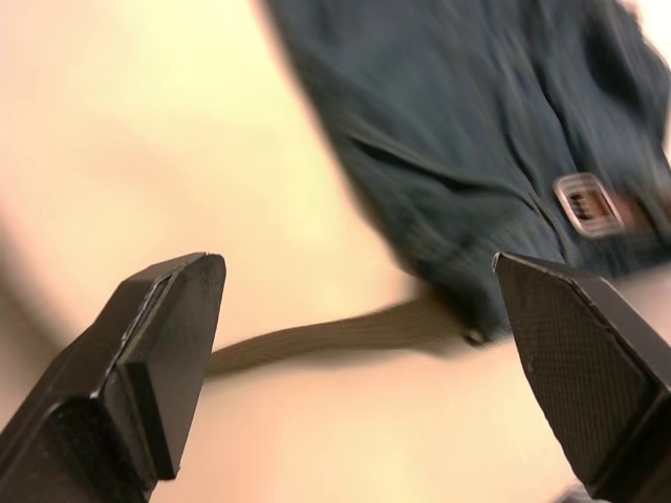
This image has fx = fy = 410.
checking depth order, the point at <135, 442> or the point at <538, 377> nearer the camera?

point at <135, 442>

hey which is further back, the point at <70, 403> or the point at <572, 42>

point at <572, 42>

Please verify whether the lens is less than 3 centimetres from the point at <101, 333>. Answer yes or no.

No.

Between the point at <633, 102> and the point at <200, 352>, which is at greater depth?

point at <633, 102>

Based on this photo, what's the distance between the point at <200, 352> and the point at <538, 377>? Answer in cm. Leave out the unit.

7.0

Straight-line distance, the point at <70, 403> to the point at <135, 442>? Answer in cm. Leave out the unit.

1.3

